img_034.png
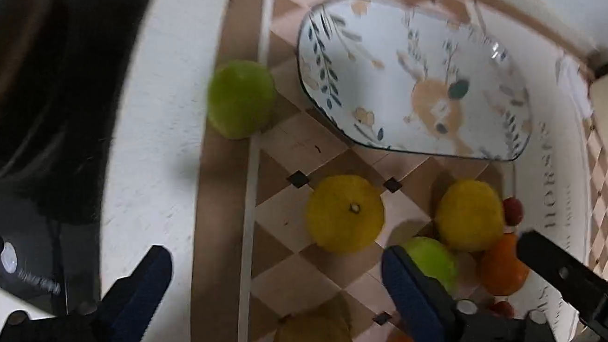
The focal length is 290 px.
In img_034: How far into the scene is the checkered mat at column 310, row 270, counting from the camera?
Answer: 8.9 inches
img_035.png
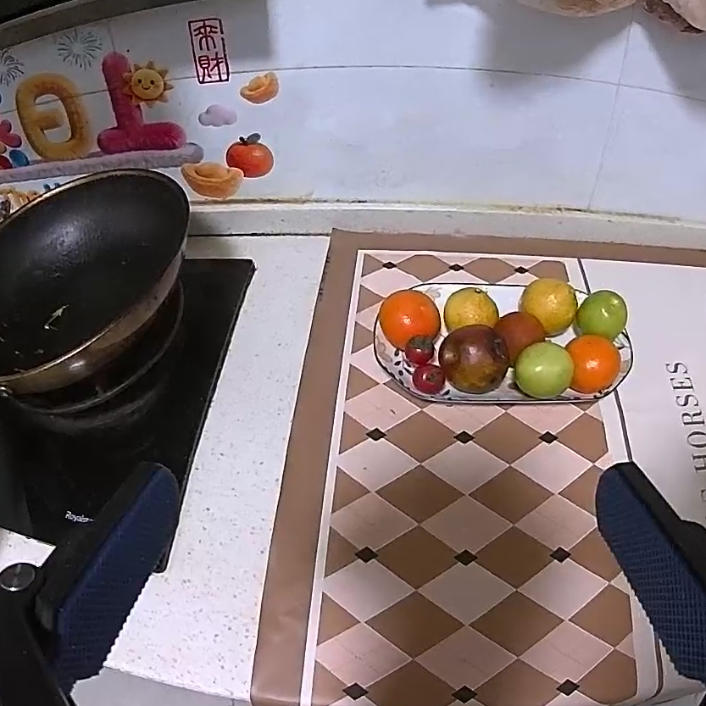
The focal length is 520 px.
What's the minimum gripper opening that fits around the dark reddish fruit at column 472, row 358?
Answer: 2.5 inches
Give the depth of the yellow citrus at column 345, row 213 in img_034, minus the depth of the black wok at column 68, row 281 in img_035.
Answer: -14.5 inches
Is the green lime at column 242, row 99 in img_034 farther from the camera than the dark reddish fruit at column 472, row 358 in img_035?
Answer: no
